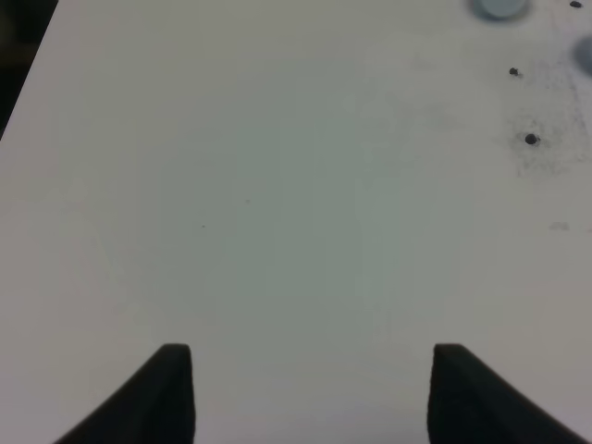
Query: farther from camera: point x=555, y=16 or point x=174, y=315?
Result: point x=555, y=16
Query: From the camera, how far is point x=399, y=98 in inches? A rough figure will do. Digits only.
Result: 19
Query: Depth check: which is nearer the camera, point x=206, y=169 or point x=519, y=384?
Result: point x=519, y=384
